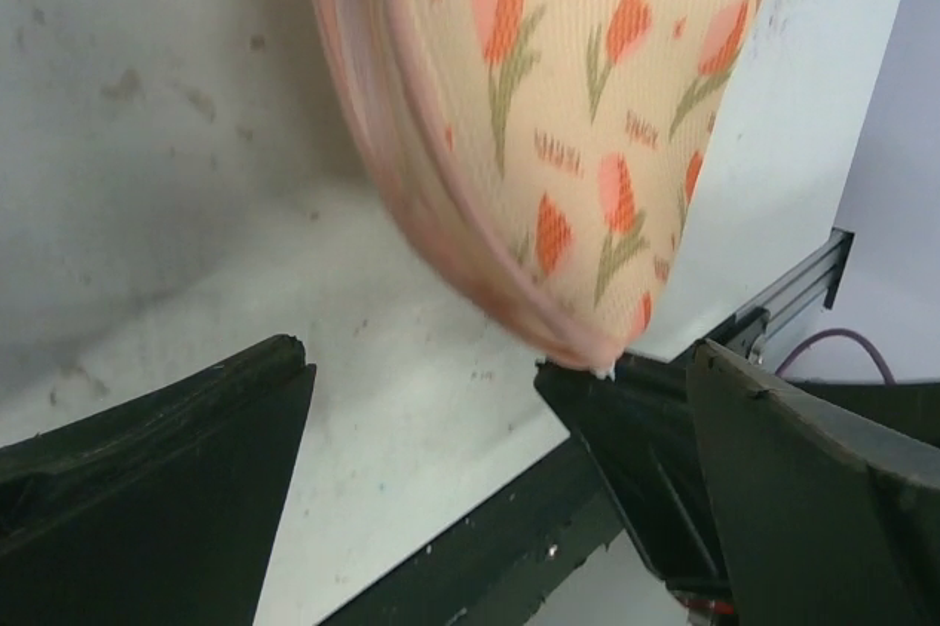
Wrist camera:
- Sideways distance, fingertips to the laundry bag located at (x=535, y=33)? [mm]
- 9 millimeters to the right
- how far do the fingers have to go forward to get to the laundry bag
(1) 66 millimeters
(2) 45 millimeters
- 1
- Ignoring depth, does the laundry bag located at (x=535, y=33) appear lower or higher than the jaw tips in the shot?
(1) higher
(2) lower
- 1
